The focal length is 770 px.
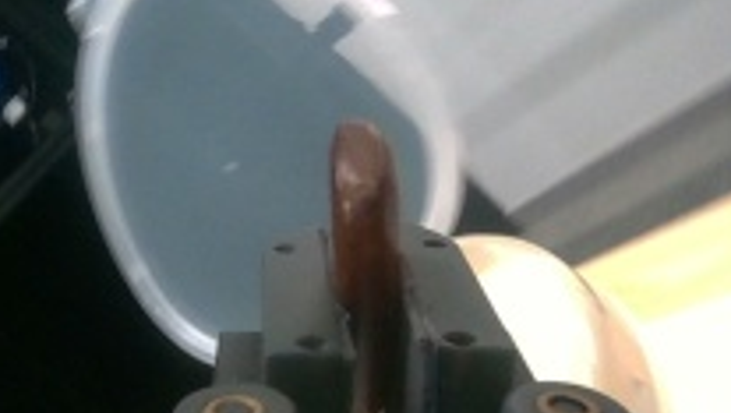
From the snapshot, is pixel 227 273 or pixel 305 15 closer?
pixel 305 15

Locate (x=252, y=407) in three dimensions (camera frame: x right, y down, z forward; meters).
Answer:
(-0.012, 0.020, 0.076)

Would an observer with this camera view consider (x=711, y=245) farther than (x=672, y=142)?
No

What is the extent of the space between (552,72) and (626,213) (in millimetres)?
374

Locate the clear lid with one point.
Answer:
(245, 132)

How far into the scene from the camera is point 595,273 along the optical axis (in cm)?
48.2

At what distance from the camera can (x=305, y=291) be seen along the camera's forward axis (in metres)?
0.10

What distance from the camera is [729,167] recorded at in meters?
1.72

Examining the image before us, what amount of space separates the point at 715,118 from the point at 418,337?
1.98 m

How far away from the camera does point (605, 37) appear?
178.1cm

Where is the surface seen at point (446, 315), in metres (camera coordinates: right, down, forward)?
(0.009, 0.013, 0.090)

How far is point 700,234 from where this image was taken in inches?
17.18

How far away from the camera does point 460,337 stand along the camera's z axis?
0.09 meters

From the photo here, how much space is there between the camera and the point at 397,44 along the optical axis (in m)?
0.19

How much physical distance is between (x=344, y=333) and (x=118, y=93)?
0.20 meters

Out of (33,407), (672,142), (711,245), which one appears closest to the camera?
(711,245)

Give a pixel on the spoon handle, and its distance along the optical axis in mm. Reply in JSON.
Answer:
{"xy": [358, 220], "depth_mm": 96}

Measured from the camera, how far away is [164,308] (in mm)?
289

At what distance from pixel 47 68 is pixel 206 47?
4.412 ft
